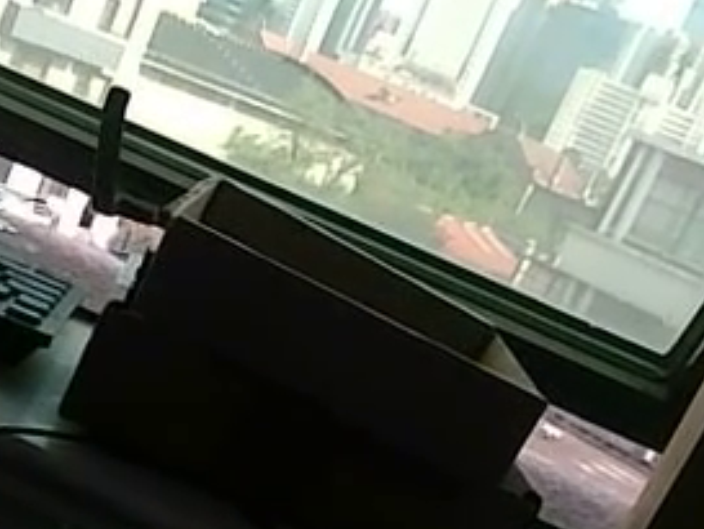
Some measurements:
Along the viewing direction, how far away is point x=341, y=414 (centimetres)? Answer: 47.0 cm
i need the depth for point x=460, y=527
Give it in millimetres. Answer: 491 mm
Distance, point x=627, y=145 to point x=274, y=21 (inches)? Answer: 11.2 in
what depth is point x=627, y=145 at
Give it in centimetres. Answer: 92.9 cm
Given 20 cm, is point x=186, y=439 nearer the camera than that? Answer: no
